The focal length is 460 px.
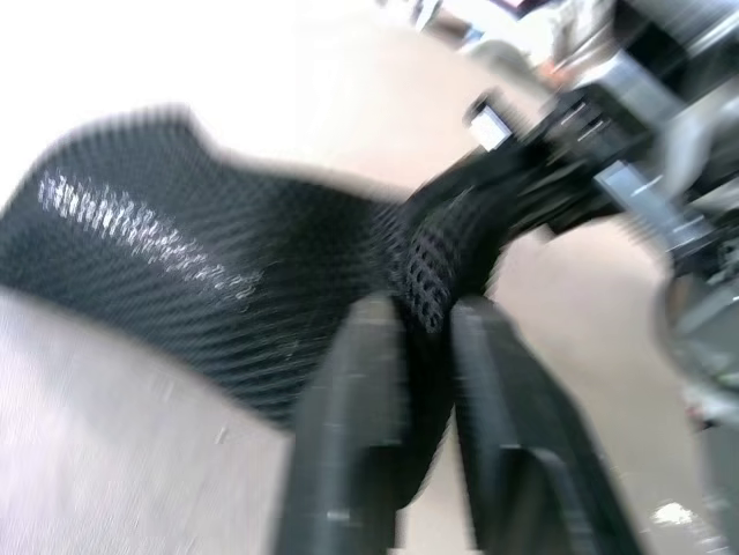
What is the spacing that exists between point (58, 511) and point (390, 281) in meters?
0.093

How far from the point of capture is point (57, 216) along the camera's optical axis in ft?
0.435

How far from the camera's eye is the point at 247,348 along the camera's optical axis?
0.392ft

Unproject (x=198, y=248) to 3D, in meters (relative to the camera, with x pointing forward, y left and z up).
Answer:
(0.128, 0.048, 0.009)

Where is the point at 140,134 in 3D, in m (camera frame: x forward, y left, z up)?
(0.149, 0.076, 0.048)

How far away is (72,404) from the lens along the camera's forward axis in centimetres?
11.7

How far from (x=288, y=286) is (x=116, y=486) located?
2.51 inches

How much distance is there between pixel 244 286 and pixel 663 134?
0.404 feet

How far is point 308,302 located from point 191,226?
43 mm

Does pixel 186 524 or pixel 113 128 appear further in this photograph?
pixel 113 128

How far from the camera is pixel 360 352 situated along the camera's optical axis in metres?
0.072

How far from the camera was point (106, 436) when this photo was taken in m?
0.115

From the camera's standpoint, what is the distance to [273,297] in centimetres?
12.1

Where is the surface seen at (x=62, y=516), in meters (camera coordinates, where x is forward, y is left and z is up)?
(0.101, 0.069, -0.053)

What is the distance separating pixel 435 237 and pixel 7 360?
0.379 ft

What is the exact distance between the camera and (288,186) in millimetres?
143

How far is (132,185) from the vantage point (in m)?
0.136

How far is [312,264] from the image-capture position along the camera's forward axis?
127 mm
